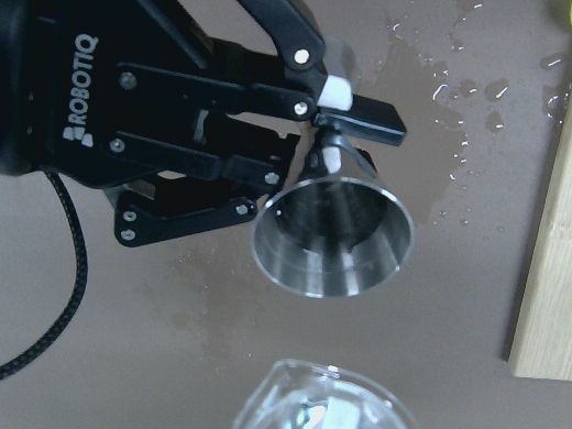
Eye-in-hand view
* **the spot at x=95, y=345 farther than the spot at x=372, y=249 by (metres):** 0.328
* **the spot at x=392, y=101 farther than the spot at x=359, y=152 by (metres):** 0.178
* **the spot at x=92, y=227 farther than the spot at x=139, y=147 by (metres):** 0.257
* **the spot at x=480, y=120 observed depth (metres):** 0.359
* **spatial distance the spot at x=392, y=101 to the spot at x=139, y=147 (metres):** 0.228
